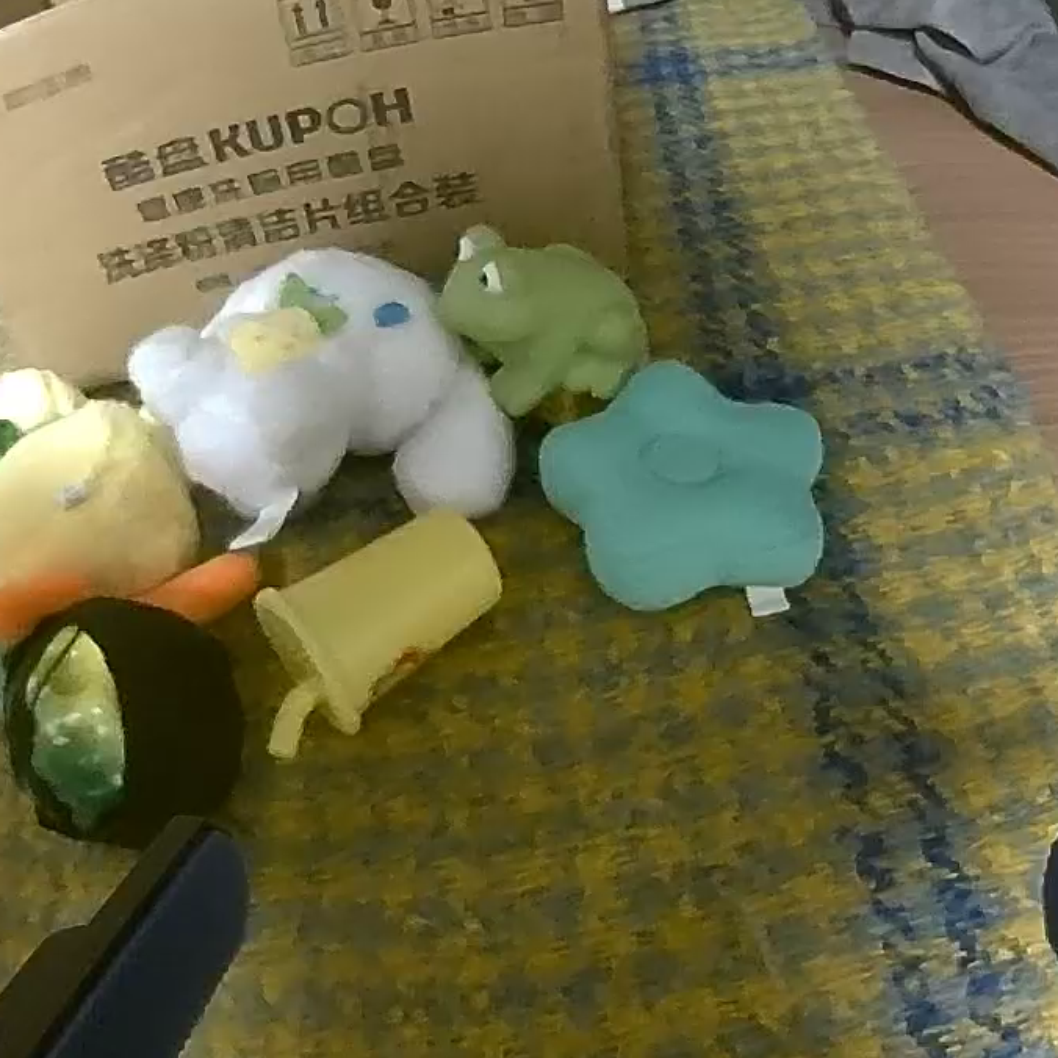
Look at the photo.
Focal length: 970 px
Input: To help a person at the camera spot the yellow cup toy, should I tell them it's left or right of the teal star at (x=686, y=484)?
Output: Left
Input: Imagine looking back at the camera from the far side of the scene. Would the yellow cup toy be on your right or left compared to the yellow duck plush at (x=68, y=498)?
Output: Left
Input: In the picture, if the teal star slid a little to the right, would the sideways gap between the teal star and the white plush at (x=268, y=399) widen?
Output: Yes
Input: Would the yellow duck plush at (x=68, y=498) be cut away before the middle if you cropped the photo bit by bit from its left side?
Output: Yes
